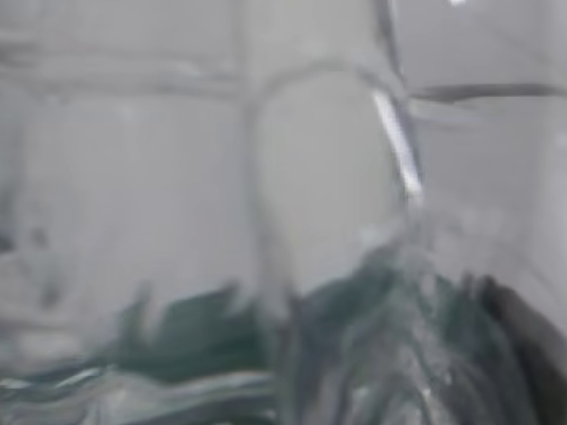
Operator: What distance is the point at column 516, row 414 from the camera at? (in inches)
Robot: around 3.9 inches
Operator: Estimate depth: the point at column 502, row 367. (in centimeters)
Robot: around 10.5 centimeters
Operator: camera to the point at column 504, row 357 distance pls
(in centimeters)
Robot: around 10.4 centimeters
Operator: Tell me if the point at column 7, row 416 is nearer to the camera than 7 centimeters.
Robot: no
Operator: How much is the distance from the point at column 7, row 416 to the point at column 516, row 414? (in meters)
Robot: around 0.061 meters
